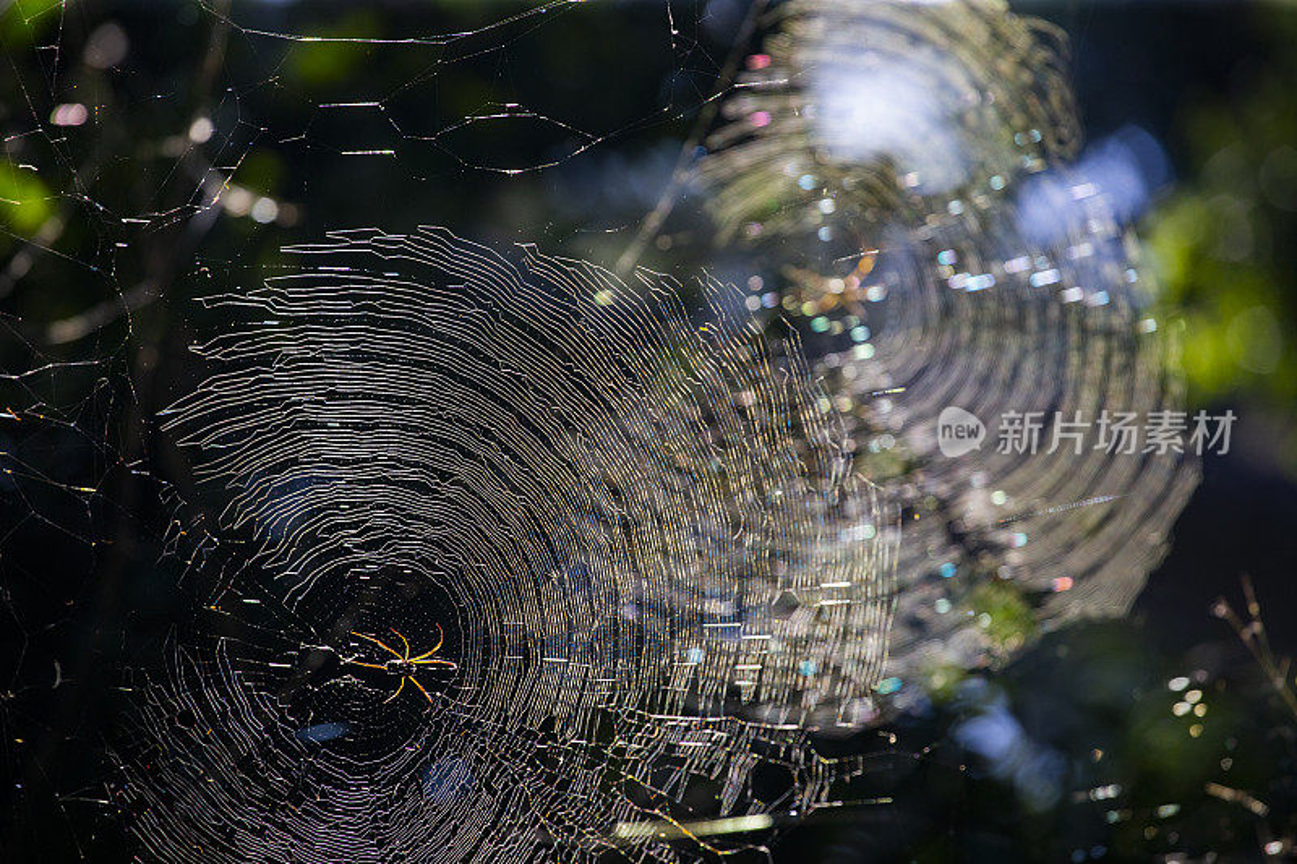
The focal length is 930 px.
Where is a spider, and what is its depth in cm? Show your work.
Position in the image: (406, 662)
Edge pixels: (349, 660), (458, 667)
Size in pixels = sqrt((458 - 349)**2 + (667 - 660)**2) = 109 px
Actual size ~ 6.0 cm
Distance = focal length * actual size / size in pixels = 930 * 6.0 / 109 = 51.2 cm
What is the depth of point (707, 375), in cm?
51.2
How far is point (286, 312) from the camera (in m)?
0.493
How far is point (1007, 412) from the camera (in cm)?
54.9
